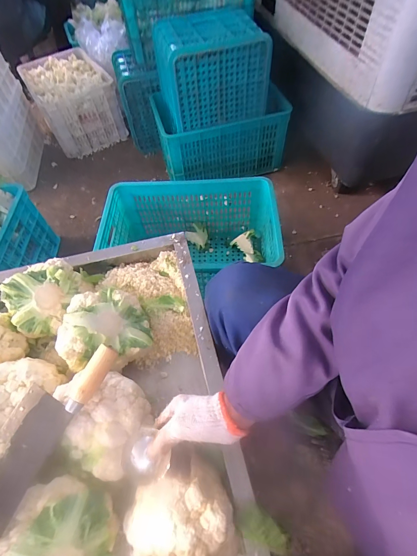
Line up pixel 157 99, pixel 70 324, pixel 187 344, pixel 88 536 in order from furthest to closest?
pixel 157 99
pixel 187 344
pixel 70 324
pixel 88 536

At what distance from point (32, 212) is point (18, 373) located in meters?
0.730

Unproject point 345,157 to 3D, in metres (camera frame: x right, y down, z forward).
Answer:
(0.623, -0.547, 1.351)

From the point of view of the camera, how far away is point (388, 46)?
756mm

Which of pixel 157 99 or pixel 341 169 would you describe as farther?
pixel 341 169

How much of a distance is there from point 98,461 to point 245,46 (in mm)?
1152

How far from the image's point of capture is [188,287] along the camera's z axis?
2.023 feet

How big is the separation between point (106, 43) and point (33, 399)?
5.060 feet

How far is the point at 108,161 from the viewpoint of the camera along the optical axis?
1.379 m

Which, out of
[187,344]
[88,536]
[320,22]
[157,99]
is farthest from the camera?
[157,99]

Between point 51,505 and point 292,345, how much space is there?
37.3cm

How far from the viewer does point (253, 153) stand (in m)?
1.302

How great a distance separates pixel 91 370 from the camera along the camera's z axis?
420mm

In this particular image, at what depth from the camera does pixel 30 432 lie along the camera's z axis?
41.7cm

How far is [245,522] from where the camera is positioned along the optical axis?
1.325 feet

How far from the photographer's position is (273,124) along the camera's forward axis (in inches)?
48.32

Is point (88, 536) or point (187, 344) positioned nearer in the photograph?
point (88, 536)

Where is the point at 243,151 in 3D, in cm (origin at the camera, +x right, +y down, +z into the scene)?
(15.0, -54.1, 127.2)

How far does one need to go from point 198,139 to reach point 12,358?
94.1cm

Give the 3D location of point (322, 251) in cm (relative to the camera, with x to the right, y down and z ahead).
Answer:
(44.5, -10.5, 115.7)

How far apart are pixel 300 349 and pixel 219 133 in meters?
1.021

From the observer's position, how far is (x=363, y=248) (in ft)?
0.847
